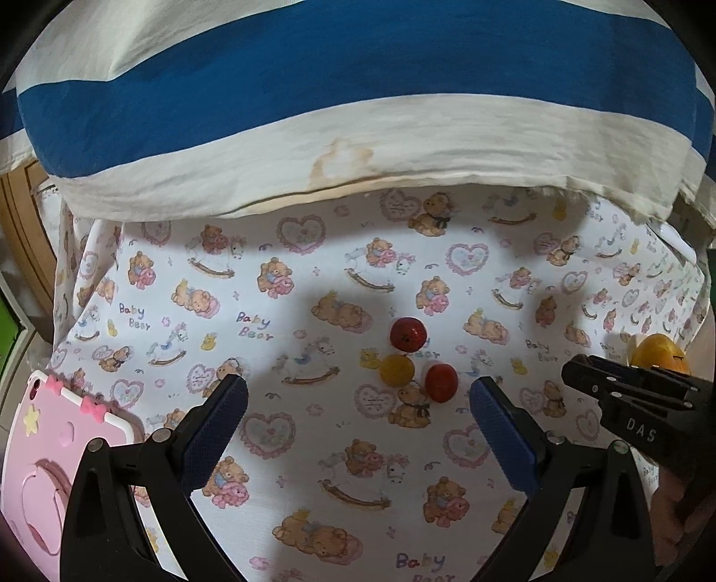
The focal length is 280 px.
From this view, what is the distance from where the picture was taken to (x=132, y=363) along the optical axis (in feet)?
0.594

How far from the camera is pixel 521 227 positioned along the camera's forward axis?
182 mm

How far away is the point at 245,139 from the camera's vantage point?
9.9 cm

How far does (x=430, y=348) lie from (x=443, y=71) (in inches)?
7.51

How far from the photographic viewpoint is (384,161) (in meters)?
0.105

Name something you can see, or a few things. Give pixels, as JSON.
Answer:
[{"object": "pink tablet case", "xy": [49, 452]}]

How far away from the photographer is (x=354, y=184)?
11.1 cm

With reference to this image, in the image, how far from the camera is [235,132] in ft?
0.318

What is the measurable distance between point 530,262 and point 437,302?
0.093 metres

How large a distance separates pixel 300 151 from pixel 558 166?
0.395ft

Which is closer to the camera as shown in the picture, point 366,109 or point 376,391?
point 366,109

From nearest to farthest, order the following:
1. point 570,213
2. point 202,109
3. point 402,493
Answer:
1. point 202,109
2. point 402,493
3. point 570,213

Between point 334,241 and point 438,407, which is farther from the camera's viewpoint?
point 334,241

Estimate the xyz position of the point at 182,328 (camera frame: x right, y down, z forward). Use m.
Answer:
(-0.156, 0.027, 0.211)

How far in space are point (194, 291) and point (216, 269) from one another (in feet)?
0.104

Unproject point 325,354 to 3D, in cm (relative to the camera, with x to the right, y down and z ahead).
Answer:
(-2.3, 4.1, 20.1)

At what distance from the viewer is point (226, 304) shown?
8.58 inches

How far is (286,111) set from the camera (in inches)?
3.71
